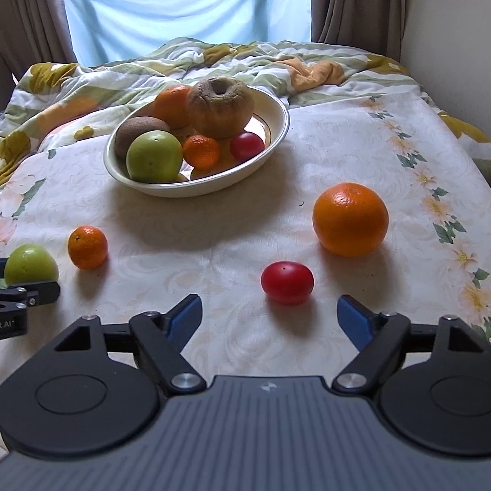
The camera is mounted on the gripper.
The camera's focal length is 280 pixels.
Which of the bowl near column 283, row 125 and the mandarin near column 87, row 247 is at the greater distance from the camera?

bowl

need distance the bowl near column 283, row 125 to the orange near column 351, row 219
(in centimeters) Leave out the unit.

12.6

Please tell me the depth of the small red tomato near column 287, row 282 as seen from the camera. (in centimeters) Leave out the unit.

17.5

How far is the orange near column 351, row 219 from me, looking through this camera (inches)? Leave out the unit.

7.2

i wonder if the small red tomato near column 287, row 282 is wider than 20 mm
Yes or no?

yes

